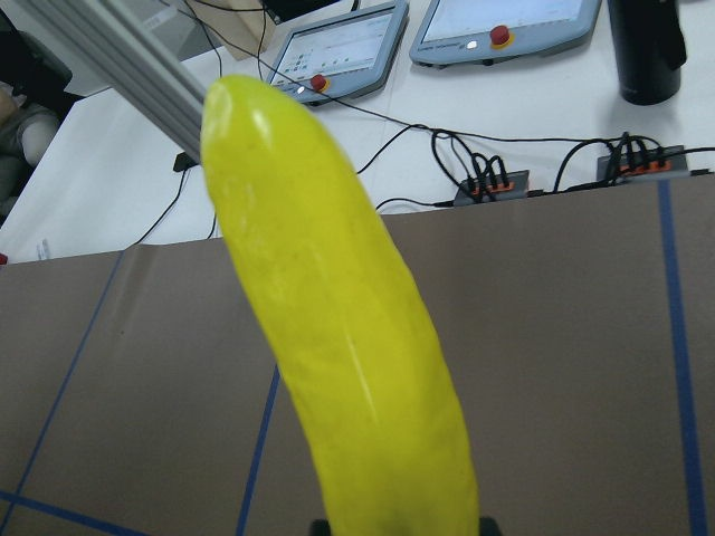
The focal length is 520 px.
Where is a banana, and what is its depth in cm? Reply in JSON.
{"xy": [326, 278], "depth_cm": 11.4}
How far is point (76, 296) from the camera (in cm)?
88.0
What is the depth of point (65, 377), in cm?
78.3
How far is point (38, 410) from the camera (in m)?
0.777
